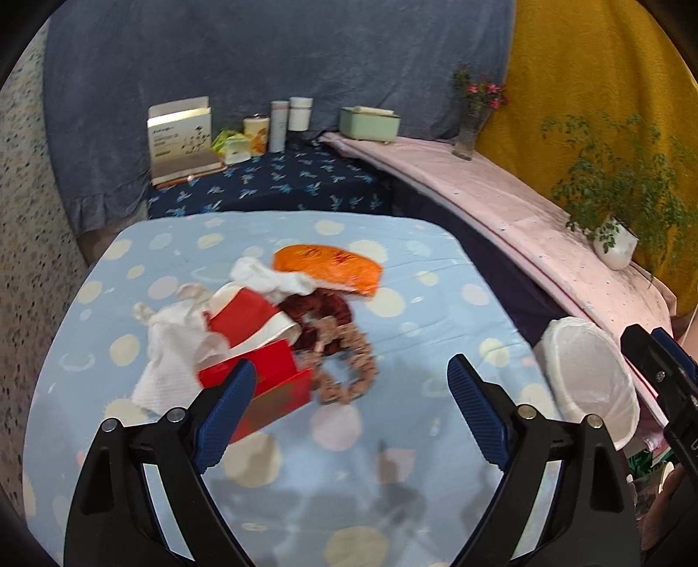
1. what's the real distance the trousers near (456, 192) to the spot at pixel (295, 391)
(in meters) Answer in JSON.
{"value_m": null}
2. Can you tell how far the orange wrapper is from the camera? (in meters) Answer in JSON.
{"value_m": 0.320}
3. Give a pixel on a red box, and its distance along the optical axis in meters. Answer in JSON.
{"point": [271, 384], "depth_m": 0.199}
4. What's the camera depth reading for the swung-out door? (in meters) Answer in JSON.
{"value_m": null}
